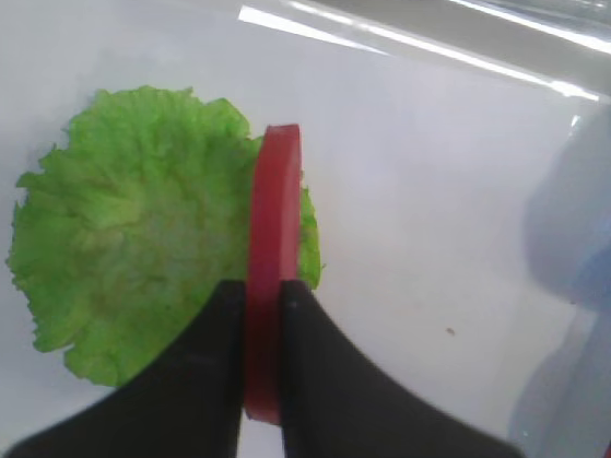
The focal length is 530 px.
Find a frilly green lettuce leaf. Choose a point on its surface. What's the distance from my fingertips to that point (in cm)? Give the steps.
Where the fingertips would meet: at (261, 321), depth: about 12.2 cm
Frilly green lettuce leaf: at (131, 225), depth: about 23.4 cm
Ahead = object depth - fingertip depth = 23.4 - 12.2 = 11.2 cm
Right of the fingertips: about -5.7 cm
Down from the fingertips: about -1.9 cm
Straight-line distance = sqrt(ahead^2 + right^2 + down^2) = sqrt(11.2^2 + (-5.7)^2 + (-1.9)^2) = 12.7 cm
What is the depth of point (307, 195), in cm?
22.0
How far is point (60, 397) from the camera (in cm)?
24.4
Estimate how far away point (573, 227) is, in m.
0.215
